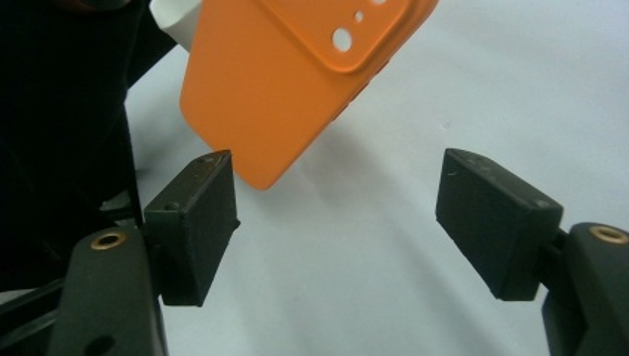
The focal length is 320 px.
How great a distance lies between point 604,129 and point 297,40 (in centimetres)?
16.4

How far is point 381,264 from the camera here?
7.27 inches

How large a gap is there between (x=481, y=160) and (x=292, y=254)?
14.9cm

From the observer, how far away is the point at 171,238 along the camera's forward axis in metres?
0.071

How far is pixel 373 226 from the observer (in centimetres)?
19.9

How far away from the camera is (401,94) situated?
239 mm

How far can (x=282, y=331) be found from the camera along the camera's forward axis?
7.60 inches

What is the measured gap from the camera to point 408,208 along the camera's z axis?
0.194 metres

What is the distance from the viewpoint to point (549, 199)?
0.072 m

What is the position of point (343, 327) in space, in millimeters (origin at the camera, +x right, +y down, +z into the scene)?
(16, 83, 178)

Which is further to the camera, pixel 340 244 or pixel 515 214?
pixel 340 244

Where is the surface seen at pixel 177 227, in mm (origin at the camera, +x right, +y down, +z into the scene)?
(-30, 11, 70)

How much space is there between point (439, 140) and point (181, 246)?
178 mm

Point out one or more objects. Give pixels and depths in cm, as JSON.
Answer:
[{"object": "case", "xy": [297, 73], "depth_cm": 12.9}]

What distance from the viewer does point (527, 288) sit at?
0.076m

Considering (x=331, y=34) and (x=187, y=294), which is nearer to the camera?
(x=187, y=294)

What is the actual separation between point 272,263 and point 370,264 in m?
0.070

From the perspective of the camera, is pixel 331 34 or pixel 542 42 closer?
pixel 331 34
